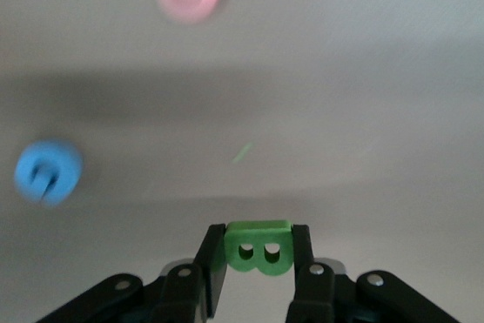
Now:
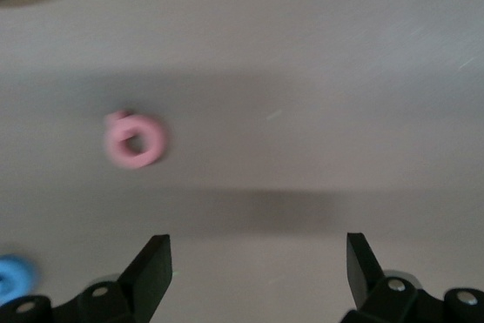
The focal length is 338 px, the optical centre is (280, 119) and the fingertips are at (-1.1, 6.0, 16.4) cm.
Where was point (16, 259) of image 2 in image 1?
[63, 145]
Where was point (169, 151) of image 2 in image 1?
out of view
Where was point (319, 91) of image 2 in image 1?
out of view
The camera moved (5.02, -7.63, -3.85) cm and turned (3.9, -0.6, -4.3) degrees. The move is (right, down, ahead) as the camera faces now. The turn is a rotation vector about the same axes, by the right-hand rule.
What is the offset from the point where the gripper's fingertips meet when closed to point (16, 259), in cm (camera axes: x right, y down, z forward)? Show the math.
Same point in image 1: (63, 145)
Lens distortion: small
With the camera's turn undone = (63, 145) rotated by (-3.9, 0.6, 4.3) degrees = (65, 152)
Disparity in y = 152 - 259 = -107 px
Pixels from centre = 152 - 119 = 33 px
Depth = (focal length × move down - pixels from centre × move ahead) / disparity = (338 × (-7.63) - 33 × (-3.85)) / (-107) = (-2578.94 - (-127.05)) / (-107) = -2451.89 / (-107) = 22.9 cm
Right of the camera ≈ -18.1 cm
Down from the camera ≈ 9.6 cm
Offset = (right, down, depth) - fingertips = (-18.1, 9.6, 22.9) - (-1.1, 6.0, 16.4) = (-17.0, 3.6, 6.5) cm
Would closing now pinch that exact spot? no
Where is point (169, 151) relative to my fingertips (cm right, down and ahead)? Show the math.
Same point in image 1: out of view, so can't triangulate
Depth ≈ 21.7 cm
Right of the camera = (x - centre x) × depth / focal length = (169 - 280) × 21.7 / 338 = -7.1 cm
Down from the camera = (y - centre y) × depth / focal length = (151 - 119) × 21.7 / 338 = 2.1 cm
Offset = (right, down, depth) - fingertips = (-7.1, 2.1, 21.7) - (-1.1, 6.0, 16.4) = (-6.0, -3.9, 5.3) cm
Would closing now pinch that exact spot? no
